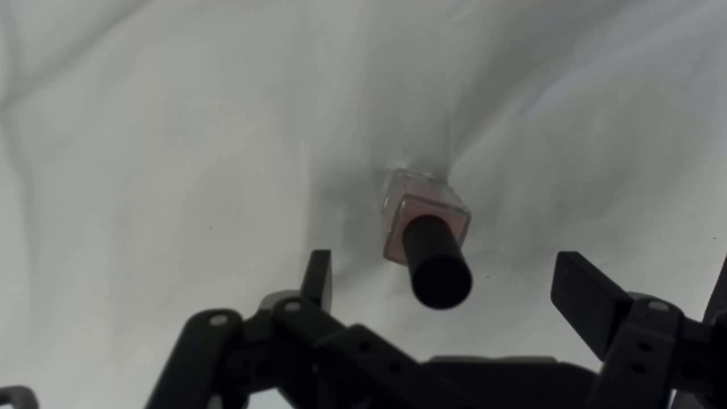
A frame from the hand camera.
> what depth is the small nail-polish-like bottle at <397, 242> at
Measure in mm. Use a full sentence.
The camera sees the small nail-polish-like bottle at <397, 242> at a depth of 155 millimetres.
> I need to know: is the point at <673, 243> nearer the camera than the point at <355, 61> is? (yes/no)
No
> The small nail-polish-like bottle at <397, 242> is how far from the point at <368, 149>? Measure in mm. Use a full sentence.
The segment joining the point at <368, 149> and the small nail-polish-like bottle at <397, 242> has a length of 52 millimetres.
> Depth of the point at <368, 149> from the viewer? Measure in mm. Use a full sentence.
Looking through the camera, the point at <368, 149> is about 188 millimetres away.
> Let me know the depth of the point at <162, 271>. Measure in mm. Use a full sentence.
Looking through the camera, the point at <162, 271> is about 205 millimetres away.
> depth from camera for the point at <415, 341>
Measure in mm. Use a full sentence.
Measured from the camera, the point at <415, 341> is 220 millimetres away.
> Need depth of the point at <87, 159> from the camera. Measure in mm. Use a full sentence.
From the viewpoint of this photo, the point at <87, 159> is 186 millimetres away.
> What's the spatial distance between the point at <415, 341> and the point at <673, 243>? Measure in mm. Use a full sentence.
The Euclidean distance from the point at <415, 341> to the point at <673, 243> measures 137 millimetres.
